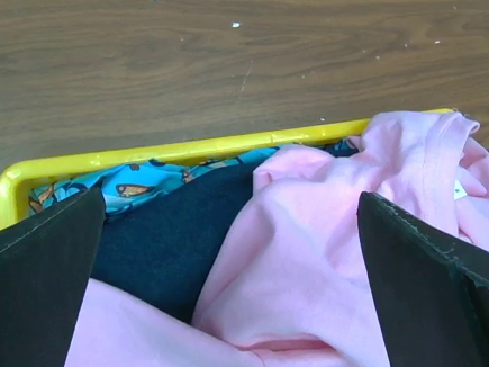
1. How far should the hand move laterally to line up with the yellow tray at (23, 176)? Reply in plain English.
13.5 centimetres left to line up with the yellow tray.
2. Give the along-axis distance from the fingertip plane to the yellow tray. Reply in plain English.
Around 7.9 centimetres to go.
